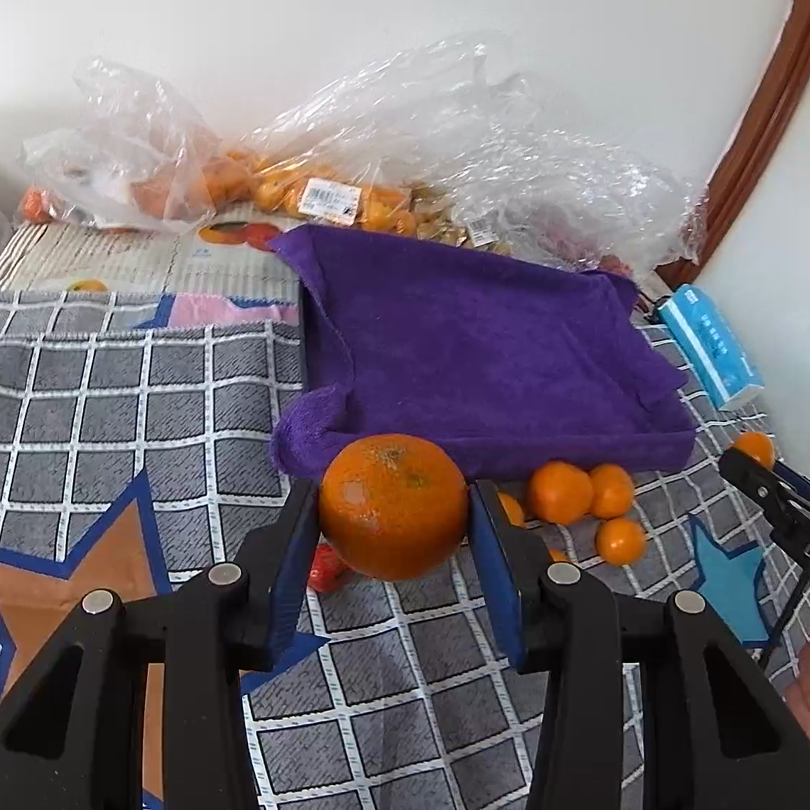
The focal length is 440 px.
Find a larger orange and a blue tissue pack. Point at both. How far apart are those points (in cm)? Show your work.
Larger orange: at (393, 497), depth ≈ 10.1 cm
Blue tissue pack: at (690, 314), depth ≈ 44.1 cm
Difference in the image plane ≈ 38.2 cm
Depth difference = 44.1 - 10.1 = 34.0 cm
Straight-line distance = √(difference in the image plane² + depth difference²) = √(38.2² + 34.0²) = 51.1 cm
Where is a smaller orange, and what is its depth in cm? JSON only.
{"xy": [619, 542], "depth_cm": 24.0}
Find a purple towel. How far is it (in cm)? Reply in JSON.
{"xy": [516, 365], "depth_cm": 34.4}
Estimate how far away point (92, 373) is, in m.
0.231
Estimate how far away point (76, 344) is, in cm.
23.7
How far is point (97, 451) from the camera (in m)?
0.201
